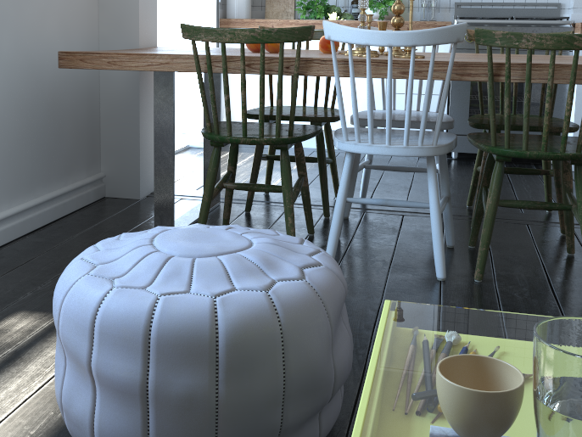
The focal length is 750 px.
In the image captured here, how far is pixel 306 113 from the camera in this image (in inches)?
130

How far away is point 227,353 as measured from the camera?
1.27m

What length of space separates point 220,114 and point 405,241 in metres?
1.03

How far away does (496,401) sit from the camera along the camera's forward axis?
0.76 m

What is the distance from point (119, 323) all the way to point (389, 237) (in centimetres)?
186

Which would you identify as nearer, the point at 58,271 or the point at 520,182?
the point at 58,271

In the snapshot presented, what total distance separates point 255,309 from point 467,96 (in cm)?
365

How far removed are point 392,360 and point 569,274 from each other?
6.64 metres

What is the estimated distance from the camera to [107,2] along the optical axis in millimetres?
3334

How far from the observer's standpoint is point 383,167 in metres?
3.38

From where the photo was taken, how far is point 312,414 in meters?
1.39

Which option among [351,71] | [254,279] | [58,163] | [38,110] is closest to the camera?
[254,279]

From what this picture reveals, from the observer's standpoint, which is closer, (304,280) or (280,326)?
(280,326)

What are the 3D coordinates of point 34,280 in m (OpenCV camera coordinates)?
(-0.82, 0.20, 2.41)

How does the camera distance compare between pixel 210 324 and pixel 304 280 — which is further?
pixel 304 280

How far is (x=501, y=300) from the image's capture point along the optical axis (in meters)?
2.35

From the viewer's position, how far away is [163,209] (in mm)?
2882

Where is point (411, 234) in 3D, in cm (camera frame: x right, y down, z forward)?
(49, 6, 306)

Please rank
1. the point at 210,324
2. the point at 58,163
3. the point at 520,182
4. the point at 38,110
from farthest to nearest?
the point at 520,182
the point at 58,163
the point at 38,110
the point at 210,324

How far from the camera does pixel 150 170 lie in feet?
11.9

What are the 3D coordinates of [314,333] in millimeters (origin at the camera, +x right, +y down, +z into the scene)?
(40, 200, 1355)

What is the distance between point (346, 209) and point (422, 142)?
0.88 meters

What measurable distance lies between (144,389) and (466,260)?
171cm
